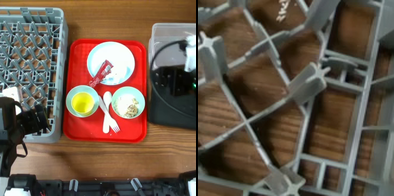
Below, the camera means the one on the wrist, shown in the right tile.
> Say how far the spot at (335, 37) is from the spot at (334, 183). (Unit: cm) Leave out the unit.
10.2
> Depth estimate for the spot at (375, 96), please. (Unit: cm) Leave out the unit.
26.7
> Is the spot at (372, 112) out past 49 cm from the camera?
no
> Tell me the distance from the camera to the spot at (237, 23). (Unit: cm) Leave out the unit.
26.9
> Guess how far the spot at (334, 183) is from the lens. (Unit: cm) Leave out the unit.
26.2
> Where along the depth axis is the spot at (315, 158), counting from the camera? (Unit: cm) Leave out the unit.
25.4
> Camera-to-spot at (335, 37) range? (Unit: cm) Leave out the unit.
27.6
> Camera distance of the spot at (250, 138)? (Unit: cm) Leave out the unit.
26.0
